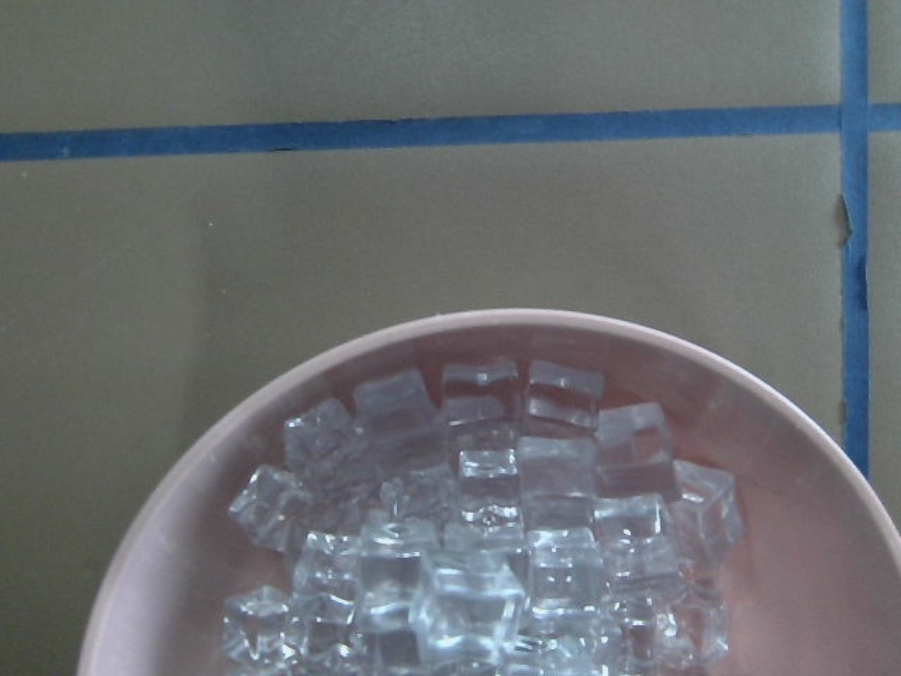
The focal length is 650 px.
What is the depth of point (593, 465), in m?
0.199
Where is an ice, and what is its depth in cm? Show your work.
Position in the image: (476, 627)
Edge pixels: (411, 607), (521, 607)
Apparent size = 521 - 411 = 110 px
True size ≈ 3.3 cm
Distance from the camera = focal length · true size / apparent size = 650 · 3.3 / 110 = 19.5 cm
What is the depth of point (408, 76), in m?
0.238
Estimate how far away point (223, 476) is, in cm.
17.0
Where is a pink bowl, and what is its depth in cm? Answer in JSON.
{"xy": [811, 578], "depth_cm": 18.4}
